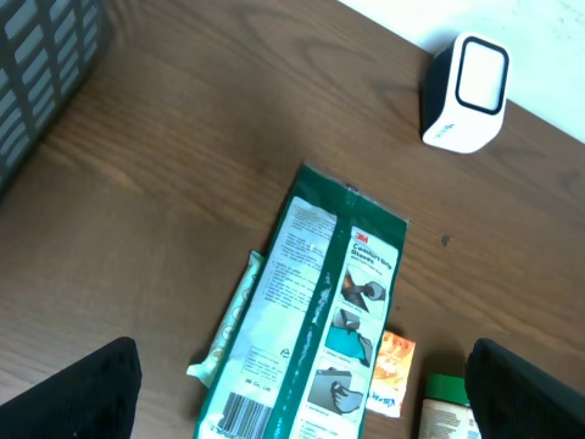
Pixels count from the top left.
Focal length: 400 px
Query: In a copy of this image mirrored left-to-right, is the packet at (396, 353) to the right or left of the package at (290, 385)?
A: right
B: left
Result: B
Query: If the package and the green lid swapped places, which one would move leftward in the picture, the green lid or the package?
A: the green lid
B: the package
Result: A
Query: Which word, left or right, makes 'the green lid is not to the ___ of the gripper' true from the camera's view?
A: right
B: left
Result: B
Query: Judging by the camera image, is 'the gripper is not to the left of the packet at (396, 353)' true or false?
A: false
B: true
Result: A
